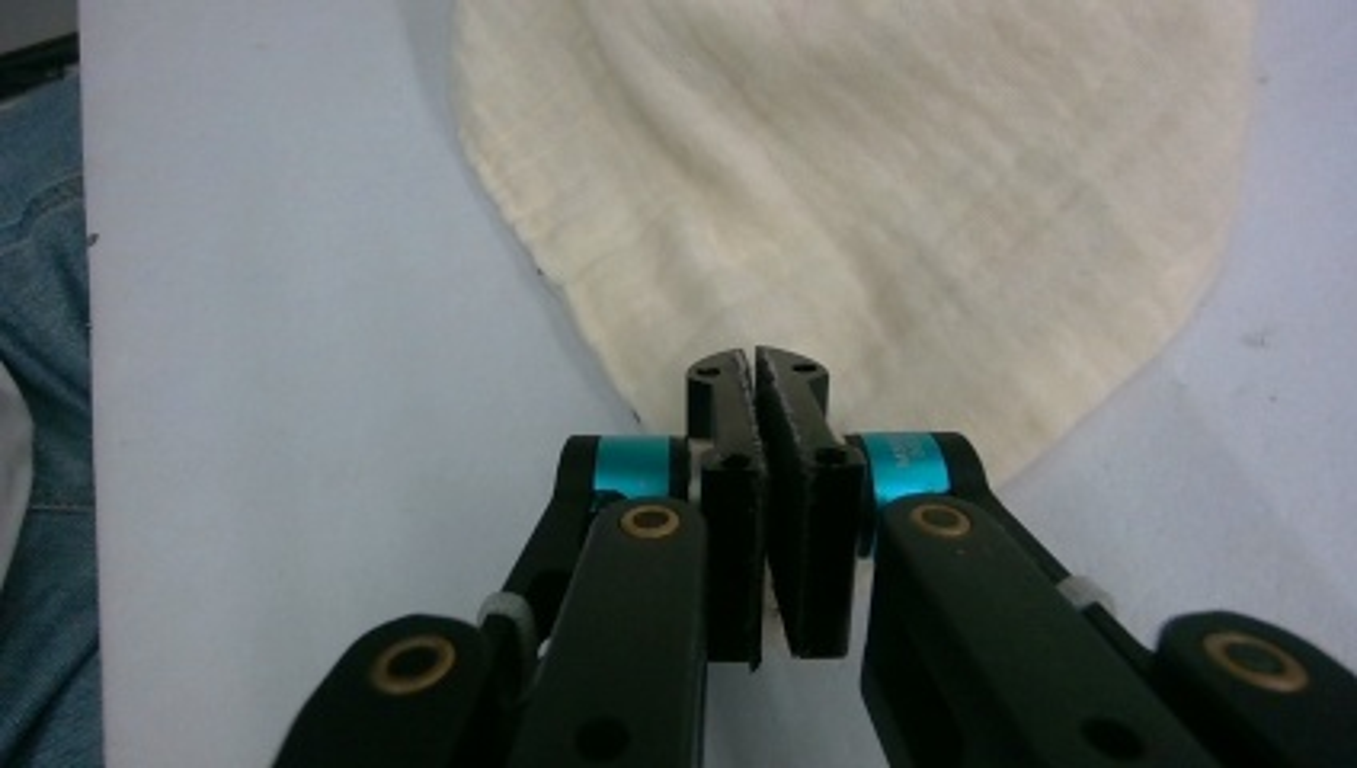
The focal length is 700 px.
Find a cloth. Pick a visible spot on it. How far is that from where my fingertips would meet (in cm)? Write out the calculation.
Where the fingertips would meet: at (732, 423), depth: about 11.2 cm
Cloth: at (900, 187), depth: about 13.1 cm
Forward = object depth - fingertip depth = 13.1 - 11.2 = 1.9 cm
Right of the fingertips: about 3.3 cm
Down from the fingertips: about -4.4 cm
Straight-line distance = sqrt(forward^2 + right^2 + down^2) = sqrt(1.9^2 + 3.3^2 + (-4.4)^2) = 5.8 cm
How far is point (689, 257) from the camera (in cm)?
12.7
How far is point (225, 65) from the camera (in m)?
0.169
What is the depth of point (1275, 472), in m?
0.102
